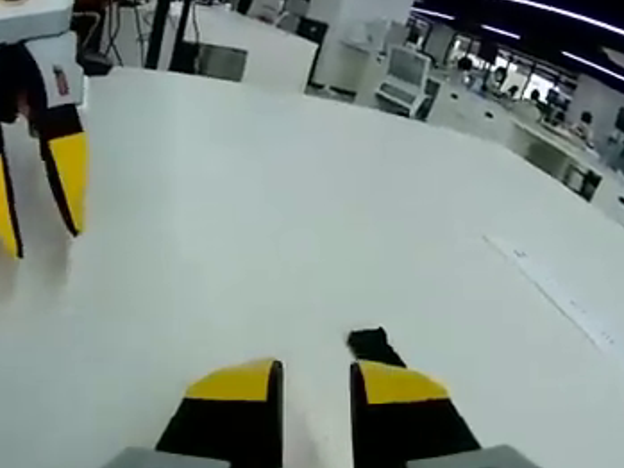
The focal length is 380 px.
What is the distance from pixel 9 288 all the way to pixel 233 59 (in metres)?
2.087

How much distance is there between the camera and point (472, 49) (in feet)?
16.086

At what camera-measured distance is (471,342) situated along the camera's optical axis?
0.763 feet

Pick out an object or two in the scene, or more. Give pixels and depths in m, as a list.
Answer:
- black buckle (372, 347): 0.202 m

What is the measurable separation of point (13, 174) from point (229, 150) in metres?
0.214

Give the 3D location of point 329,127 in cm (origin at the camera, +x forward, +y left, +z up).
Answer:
(54.6, -2.6, 15.9)

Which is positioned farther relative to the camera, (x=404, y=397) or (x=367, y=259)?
(x=367, y=259)

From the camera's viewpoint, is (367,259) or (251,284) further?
(367,259)

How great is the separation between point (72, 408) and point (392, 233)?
0.281 m

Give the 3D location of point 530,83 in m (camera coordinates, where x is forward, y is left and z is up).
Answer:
(4.520, -3.203, 2.154)

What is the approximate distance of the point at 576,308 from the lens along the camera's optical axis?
0.309 meters

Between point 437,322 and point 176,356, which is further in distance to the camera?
point 437,322

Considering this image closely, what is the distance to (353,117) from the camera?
0.649 metres

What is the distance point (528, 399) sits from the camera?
0.196 meters

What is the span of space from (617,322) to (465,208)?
24.6 centimetres

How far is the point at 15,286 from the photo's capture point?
14.8 cm

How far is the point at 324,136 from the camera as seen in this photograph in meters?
0.502

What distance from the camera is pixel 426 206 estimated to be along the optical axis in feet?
1.342
